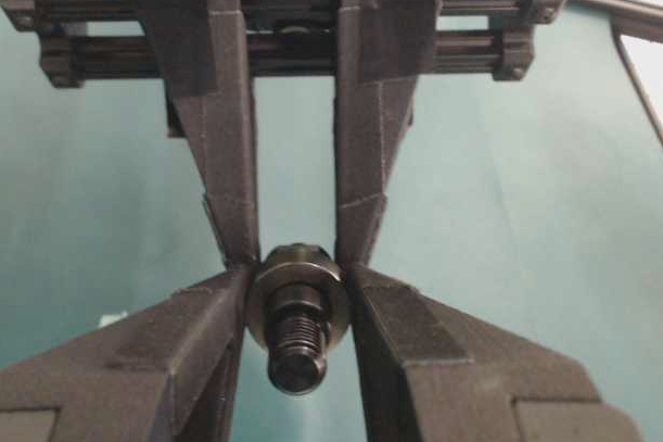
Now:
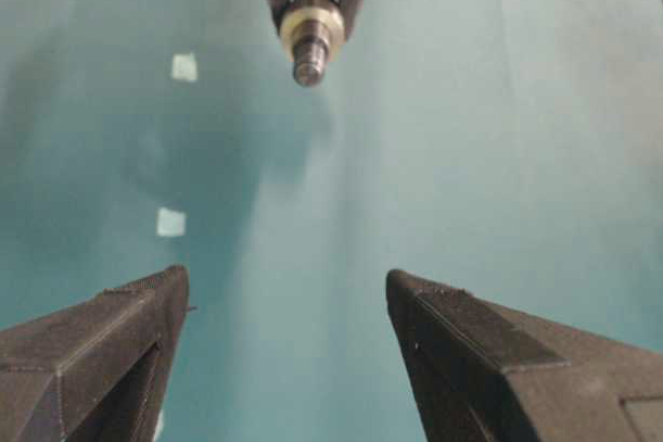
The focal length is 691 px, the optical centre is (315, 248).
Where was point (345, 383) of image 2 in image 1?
out of view
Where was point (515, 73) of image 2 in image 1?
[542, 294]
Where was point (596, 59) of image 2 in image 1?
[632, 268]
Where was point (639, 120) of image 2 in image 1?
out of view
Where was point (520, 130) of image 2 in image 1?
hidden
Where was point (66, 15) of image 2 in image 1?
out of view
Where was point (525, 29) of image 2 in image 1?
[545, 237]
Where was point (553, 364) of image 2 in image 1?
on the gripper
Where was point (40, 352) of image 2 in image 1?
on the gripper
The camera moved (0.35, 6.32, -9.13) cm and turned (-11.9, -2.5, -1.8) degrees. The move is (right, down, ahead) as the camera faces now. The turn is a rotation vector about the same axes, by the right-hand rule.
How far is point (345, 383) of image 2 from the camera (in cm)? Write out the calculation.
Match in image 1: out of view, so can't triangulate
Estimated depth ≈ 31.0 cm
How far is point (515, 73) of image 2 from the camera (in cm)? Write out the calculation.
Match in image 1: (542, 294)
Lens distortion: small
Without the rotation = (542, 294) rotated by (11.9, 2.5, 1.8) degrees = (578, 157)
Shift in y = 157 − 73 = 84 px
Pixels from centre = 157 − 248 = -91 px
Depth = (focal length × move down − pixels from centre × move ahead) ÷ shift = (691 × 6.32 − (-91) × (-9.13)) ÷ 84 = (4367.12 − 830.83) ÷ 84 = 3536.29 ÷ 84 = 42.1 cm
